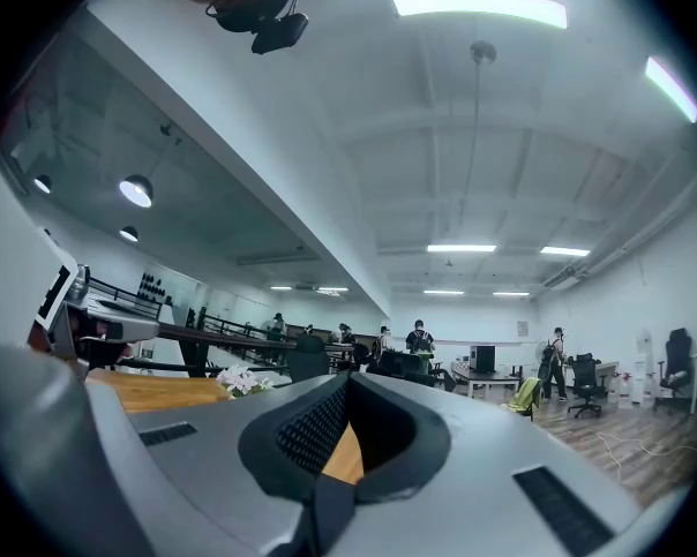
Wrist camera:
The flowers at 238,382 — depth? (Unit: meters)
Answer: 0.497
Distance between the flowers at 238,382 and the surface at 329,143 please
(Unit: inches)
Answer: 113.3
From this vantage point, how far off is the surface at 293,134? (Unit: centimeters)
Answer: 154.1
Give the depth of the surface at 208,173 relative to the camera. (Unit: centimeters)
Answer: 224.3
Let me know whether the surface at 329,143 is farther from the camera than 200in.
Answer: No.
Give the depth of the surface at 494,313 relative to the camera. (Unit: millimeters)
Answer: 4533
